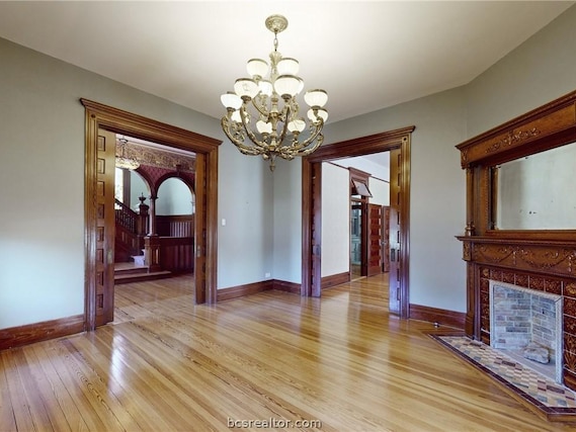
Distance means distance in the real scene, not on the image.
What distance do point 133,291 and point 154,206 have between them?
290 centimetres

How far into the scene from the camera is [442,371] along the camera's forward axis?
259cm

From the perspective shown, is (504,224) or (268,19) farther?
(504,224)

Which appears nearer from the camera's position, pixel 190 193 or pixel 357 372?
pixel 357 372

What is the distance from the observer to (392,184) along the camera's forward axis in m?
4.57

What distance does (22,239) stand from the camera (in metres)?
2.84

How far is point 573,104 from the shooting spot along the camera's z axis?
2265 millimetres

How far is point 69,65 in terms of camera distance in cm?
320

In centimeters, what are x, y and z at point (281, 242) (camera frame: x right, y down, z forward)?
(-13, 52, 572)

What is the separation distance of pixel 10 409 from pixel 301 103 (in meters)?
4.44

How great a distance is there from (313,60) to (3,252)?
3729 mm

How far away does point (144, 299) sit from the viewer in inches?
191

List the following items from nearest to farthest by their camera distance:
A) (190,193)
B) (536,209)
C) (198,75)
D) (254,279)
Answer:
(536,209) < (198,75) < (254,279) < (190,193)

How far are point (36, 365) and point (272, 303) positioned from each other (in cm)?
305

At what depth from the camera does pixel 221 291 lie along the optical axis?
485 centimetres

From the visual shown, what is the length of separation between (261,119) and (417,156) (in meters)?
2.43

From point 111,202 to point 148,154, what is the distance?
367 centimetres

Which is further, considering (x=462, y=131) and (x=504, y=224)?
(x=462, y=131)

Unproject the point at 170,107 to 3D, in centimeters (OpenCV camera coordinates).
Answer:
(-175, -160, 422)

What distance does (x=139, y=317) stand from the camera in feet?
12.7

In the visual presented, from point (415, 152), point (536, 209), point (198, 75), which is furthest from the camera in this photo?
point (415, 152)

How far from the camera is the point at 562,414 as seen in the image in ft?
6.63

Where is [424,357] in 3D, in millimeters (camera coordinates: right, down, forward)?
(1314, 1372, 2880)
